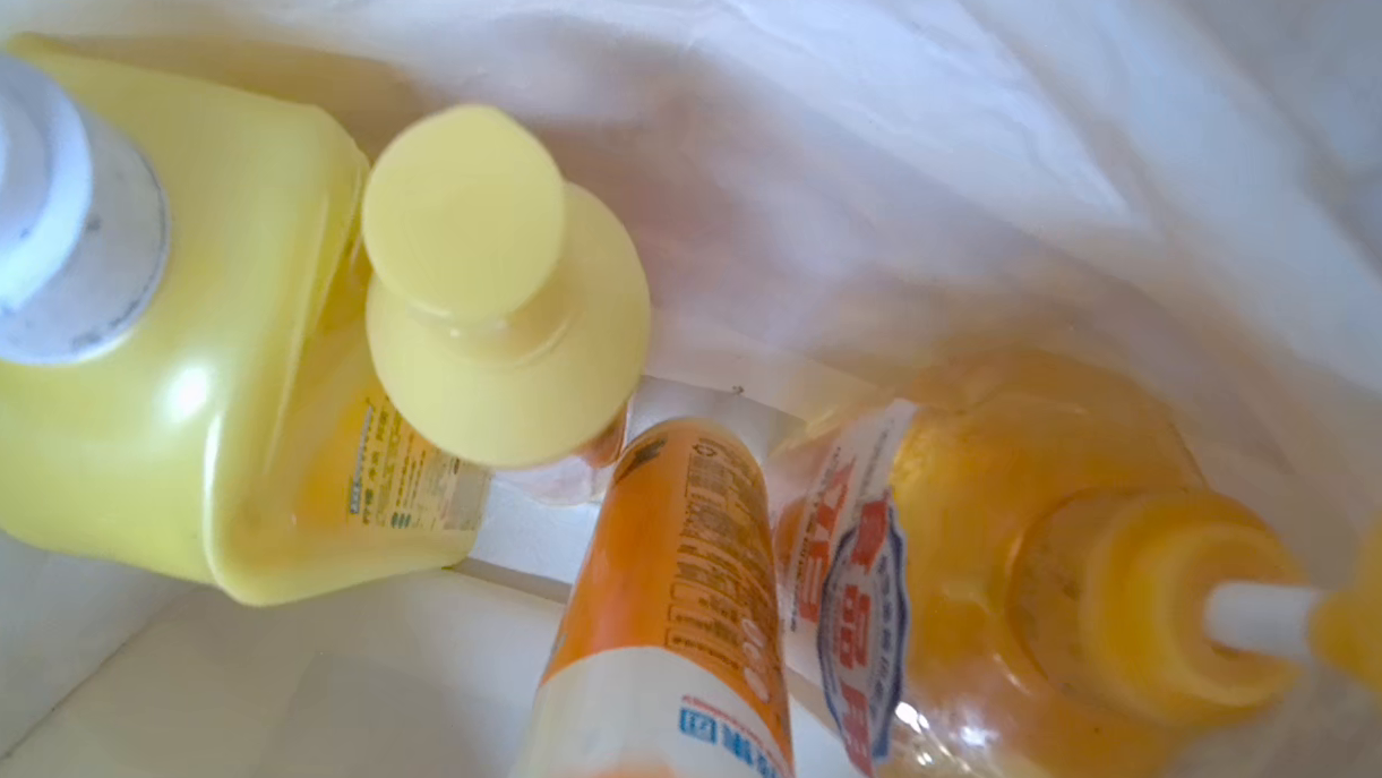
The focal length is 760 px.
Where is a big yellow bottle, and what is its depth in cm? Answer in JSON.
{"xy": [211, 453], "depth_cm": 12.3}
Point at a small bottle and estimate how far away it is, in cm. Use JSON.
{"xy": [513, 302], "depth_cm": 9.7}
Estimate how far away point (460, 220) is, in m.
0.096
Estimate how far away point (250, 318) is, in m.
0.120
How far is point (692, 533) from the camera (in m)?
0.145
